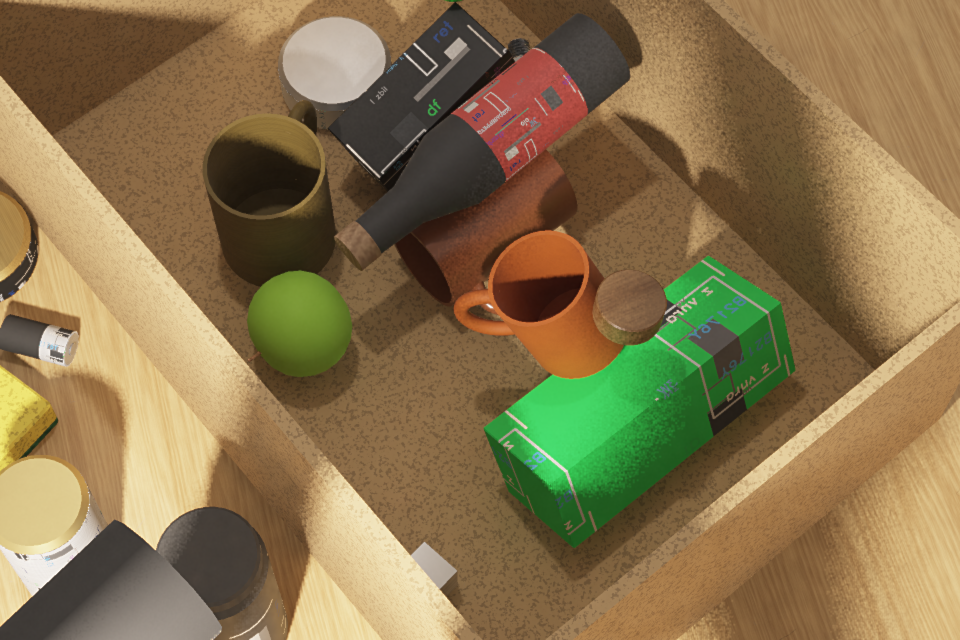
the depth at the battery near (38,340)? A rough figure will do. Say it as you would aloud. One hundred thirty-four centimetres
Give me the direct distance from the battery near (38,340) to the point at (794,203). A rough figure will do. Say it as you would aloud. Fifty-three centimetres
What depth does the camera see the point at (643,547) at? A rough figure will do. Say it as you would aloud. One hundred thirty centimetres
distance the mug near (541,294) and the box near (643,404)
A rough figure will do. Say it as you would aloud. Eleven centimetres
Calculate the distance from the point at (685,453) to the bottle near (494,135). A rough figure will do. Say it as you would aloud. Twenty-five centimetres
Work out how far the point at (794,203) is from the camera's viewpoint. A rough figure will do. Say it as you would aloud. One hundred thirty centimetres
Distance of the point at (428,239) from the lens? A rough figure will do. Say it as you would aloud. One hundred thirty-two centimetres
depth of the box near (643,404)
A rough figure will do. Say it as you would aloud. One hundred twenty-four centimetres
